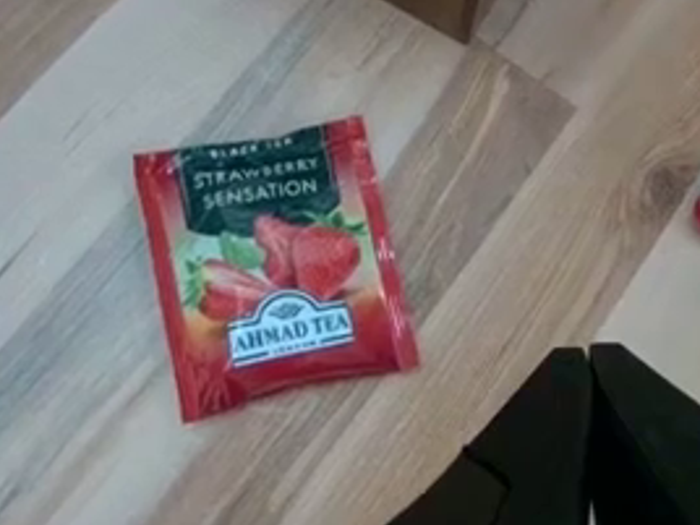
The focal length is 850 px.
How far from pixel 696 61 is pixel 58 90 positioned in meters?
0.194

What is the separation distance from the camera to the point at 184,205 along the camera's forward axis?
24.7 centimetres

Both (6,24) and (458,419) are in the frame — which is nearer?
(458,419)

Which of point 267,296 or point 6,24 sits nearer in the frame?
point 267,296

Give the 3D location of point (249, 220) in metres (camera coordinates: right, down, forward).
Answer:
(-0.027, -0.012, 0.246)

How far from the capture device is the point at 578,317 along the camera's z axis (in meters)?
0.243

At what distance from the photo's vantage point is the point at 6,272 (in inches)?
9.82

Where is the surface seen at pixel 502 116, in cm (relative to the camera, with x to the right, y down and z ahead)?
(4.7, -4.5, 25.7)

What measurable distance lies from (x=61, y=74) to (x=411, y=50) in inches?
3.98

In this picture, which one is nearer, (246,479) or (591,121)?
(246,479)

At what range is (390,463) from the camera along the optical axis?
23.5cm

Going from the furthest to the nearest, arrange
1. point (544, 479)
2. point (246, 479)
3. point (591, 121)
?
point (591, 121)
point (246, 479)
point (544, 479)

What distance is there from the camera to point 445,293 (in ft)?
0.805

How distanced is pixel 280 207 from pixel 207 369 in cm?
4.8

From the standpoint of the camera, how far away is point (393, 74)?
260mm

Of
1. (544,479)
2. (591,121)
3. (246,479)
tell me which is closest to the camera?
(544,479)

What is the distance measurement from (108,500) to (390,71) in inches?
5.62

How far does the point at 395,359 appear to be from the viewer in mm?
239

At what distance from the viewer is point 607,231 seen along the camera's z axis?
0.815 ft

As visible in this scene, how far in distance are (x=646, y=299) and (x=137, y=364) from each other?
0.145m

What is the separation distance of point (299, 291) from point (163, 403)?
0.151ft

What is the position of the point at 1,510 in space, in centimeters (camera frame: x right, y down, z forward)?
(-8.6, 6.3, 23.6)

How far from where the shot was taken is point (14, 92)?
0.856 ft
